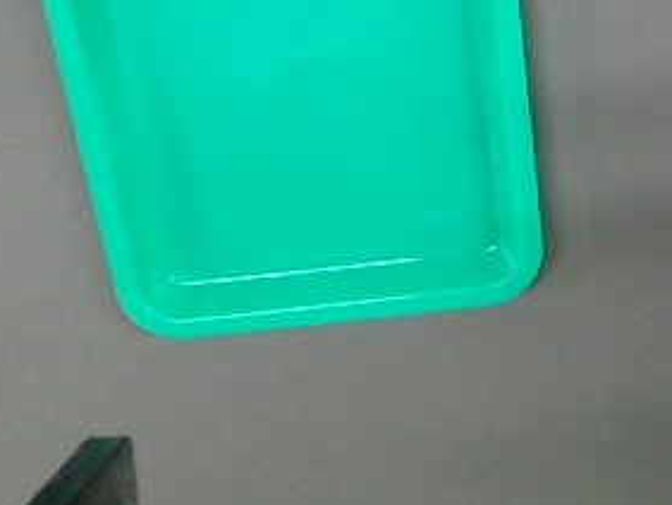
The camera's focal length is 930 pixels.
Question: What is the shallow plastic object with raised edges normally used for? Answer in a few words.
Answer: Holding or carrying small items

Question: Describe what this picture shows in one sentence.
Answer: A shiny green plastic tray with rounded corners lies on a plain grey surface, with a dark gripper tip poking in at the bottom left.

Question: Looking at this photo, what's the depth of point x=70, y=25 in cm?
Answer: 53.5 cm

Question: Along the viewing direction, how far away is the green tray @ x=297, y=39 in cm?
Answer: 54.8 cm

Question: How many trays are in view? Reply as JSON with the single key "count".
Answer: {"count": 1}

